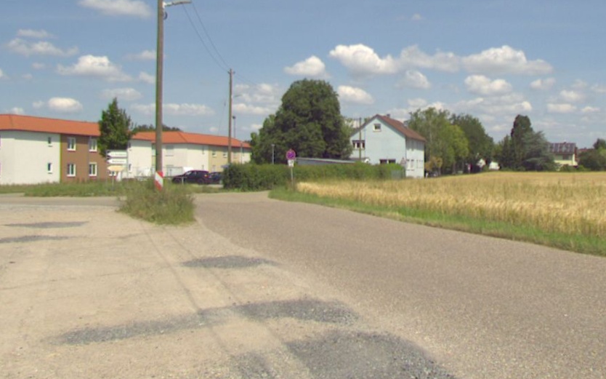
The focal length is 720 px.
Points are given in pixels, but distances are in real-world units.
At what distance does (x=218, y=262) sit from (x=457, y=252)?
147 inches

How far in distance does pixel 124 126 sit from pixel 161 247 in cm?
3974

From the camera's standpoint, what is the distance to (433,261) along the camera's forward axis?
10487mm

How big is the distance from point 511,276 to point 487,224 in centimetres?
662

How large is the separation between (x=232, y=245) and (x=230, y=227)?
4.02 m

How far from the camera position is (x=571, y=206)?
52.1ft

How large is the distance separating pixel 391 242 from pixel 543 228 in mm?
3856

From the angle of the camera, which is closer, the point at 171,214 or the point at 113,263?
the point at 113,263

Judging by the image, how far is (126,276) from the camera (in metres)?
10.1

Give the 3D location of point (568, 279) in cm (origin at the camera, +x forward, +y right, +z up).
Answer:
(854, 316, -104)

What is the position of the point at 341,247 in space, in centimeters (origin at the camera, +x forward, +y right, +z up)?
(1270, 68, -98)

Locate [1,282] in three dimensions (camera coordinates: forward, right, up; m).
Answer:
(10.13, -4.07, -1.21)

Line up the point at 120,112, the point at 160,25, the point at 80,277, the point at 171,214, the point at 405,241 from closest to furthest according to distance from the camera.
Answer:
the point at 80,277, the point at 405,241, the point at 171,214, the point at 160,25, the point at 120,112

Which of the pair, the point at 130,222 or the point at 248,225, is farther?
the point at 130,222

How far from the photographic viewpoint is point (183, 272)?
400 inches

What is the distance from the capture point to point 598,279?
849 cm

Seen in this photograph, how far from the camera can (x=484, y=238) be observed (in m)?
13.8

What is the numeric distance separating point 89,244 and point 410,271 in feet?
26.1

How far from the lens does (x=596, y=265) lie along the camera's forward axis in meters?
9.56

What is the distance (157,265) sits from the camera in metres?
11.3

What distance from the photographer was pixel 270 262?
11271 mm

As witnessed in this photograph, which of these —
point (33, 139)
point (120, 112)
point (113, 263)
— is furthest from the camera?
point (33, 139)

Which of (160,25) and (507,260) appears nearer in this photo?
(507,260)
